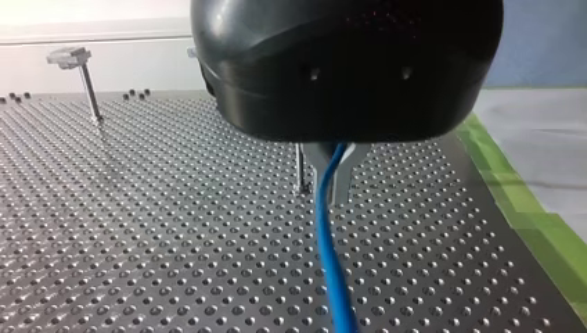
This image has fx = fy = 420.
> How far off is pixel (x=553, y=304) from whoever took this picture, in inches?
~11.7 in.
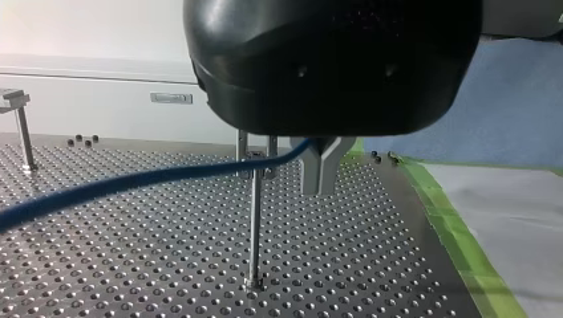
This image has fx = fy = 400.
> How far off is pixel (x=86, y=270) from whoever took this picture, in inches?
~14.5 in.
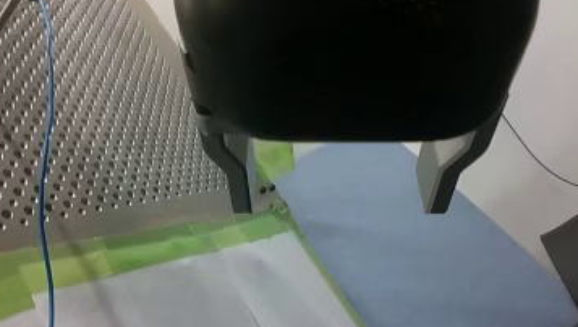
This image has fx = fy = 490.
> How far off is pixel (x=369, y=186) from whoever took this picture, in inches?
~41.8 in.
